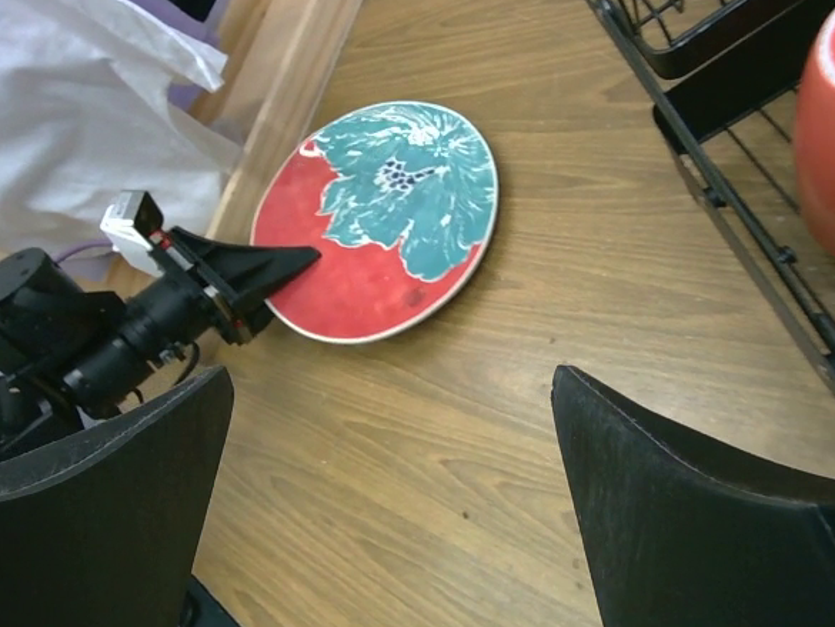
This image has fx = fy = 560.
### To approach the orange mug from its side facing toward the gripper, should you come in from the right or left, in the camera's view?
left

### To set a cup down as far from the orange mug as possible, which side of the image should it go on, left or right?
left

